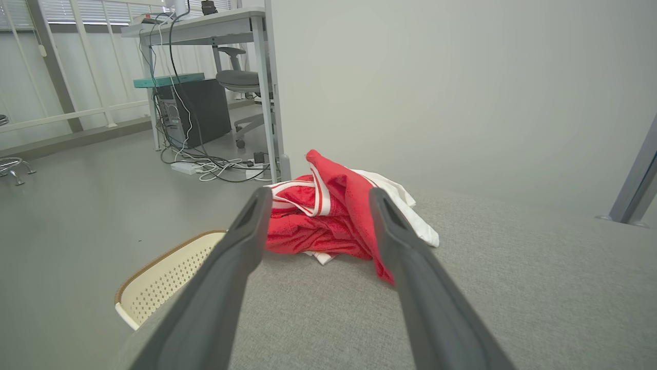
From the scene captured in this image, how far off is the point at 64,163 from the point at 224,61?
138.7cm

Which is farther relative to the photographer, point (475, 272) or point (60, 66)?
point (60, 66)

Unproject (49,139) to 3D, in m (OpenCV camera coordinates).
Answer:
(-2.219, -0.318, 1.885)

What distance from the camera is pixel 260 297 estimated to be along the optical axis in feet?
0.859

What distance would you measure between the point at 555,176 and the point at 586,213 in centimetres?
12.2

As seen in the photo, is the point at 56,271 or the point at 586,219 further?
the point at 56,271

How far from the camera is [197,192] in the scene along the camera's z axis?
125.4 centimetres

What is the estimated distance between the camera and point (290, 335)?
22.2cm

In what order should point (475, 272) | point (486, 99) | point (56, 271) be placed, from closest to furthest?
point (475, 272)
point (486, 99)
point (56, 271)

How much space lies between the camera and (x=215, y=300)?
63 millimetres

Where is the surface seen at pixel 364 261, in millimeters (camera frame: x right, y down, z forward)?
(44, 97, 295)

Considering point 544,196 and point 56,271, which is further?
point 56,271

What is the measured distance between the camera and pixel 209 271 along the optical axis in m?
0.069

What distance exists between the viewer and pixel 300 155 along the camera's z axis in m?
0.973

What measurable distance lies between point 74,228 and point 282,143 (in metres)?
0.959

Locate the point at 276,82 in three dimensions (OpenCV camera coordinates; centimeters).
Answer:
(-18.4, -34.5, 90.0)

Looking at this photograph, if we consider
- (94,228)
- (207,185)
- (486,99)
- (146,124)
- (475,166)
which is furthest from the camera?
(146,124)

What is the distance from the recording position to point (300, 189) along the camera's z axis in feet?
1.045

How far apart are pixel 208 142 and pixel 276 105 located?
127.1 centimetres

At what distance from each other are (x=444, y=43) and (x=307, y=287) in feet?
2.103

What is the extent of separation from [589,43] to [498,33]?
0.569ft

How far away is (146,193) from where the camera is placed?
4.165ft

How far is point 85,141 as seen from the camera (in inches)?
80.20
